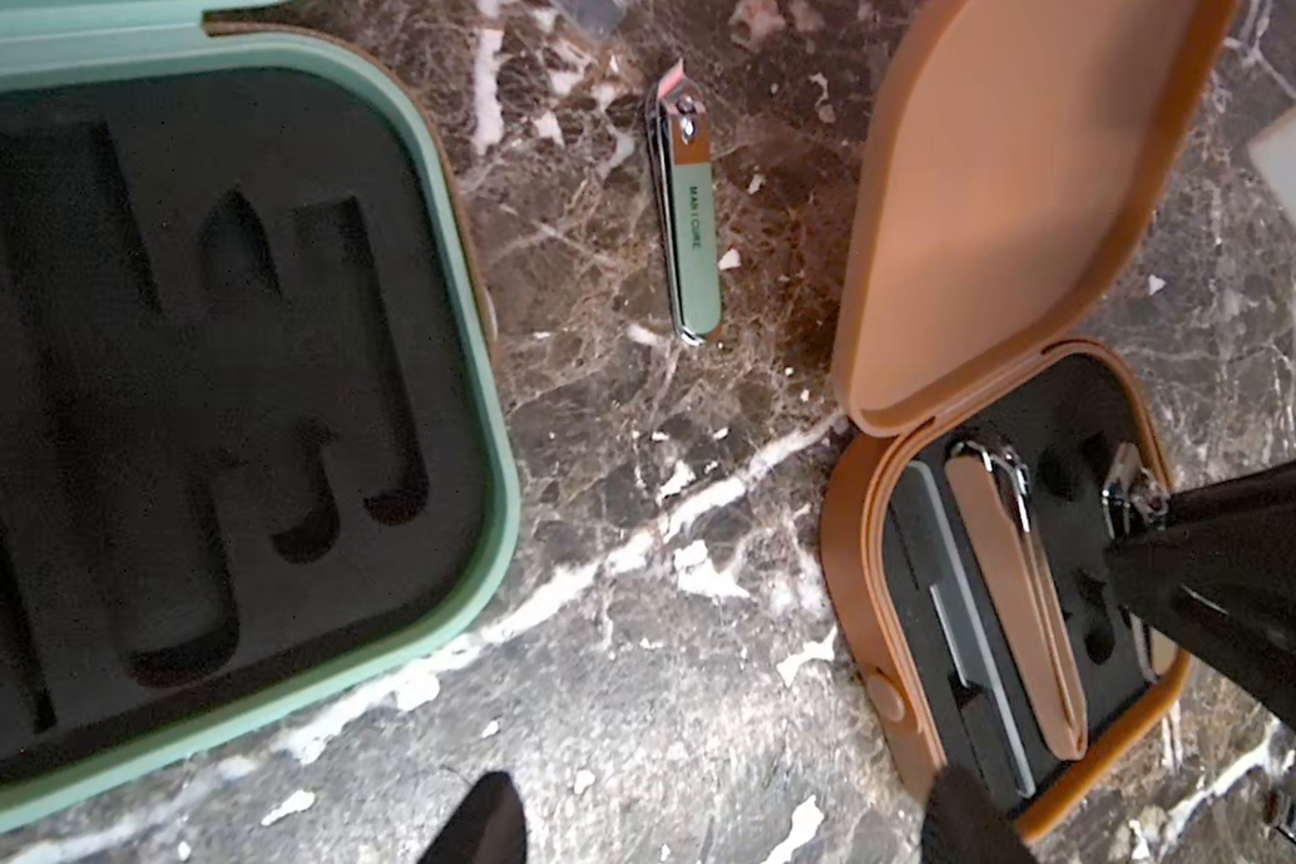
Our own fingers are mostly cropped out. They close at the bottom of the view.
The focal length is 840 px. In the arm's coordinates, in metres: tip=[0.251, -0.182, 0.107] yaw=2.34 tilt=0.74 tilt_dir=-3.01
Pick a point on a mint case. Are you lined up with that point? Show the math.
Mint case: at (500, 492)
Where the gripper would land, going straight down: (501, 636)
Gap right in the picture ≈ -0.005 m
Gap up in the picture ≈ 0.029 m
Picture right, in the arm's axes = (cos(yaw), sin(yaw)) = (cos(2.34), sin(2.34)) = (-0.696, 0.718)
Picture up, in the arm's axes = (-sin(yaw), cos(yaw)) = (-0.718, -0.696)
Move = gap right × picture right + gap up × picture up = -0.005 × (-0.696, 0.718) + 0.029 × (-0.718, -0.696) = (-0.017, -0.024) m
Target = tip + move = (0.251, -0.182) + (-0.017, -0.024) = (0.234, -0.206) m
Distance to move = √((-0.017)² + (-0.024)²) = 0.029 m
Lined up (within 0.02 m)? 0.029 ≥ 0.02, so no
